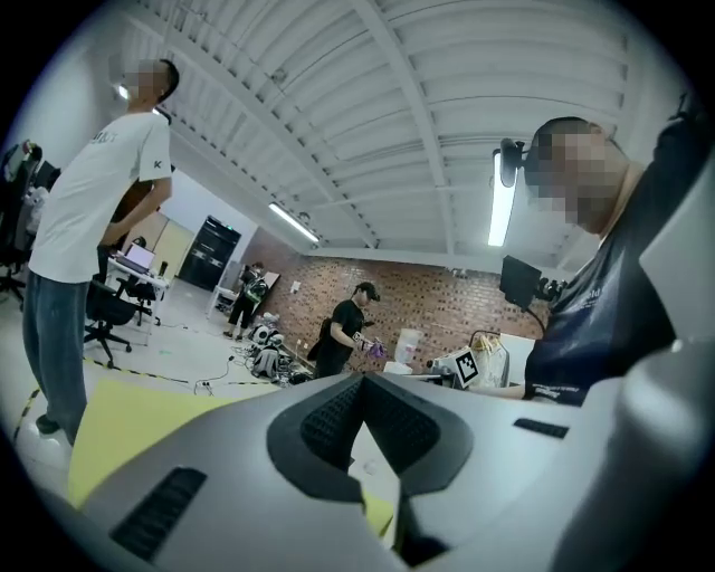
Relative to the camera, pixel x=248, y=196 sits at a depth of 9.7 feet.
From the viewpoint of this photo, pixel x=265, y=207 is 10.8 feet away.
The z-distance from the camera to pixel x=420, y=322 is 8.0 feet.
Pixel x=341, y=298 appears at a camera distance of 11.0 feet.
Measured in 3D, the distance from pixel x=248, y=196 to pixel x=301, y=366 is 12.1 feet.
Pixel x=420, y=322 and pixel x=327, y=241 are 10.1 feet apart.
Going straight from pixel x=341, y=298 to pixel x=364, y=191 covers 6.6 feet.
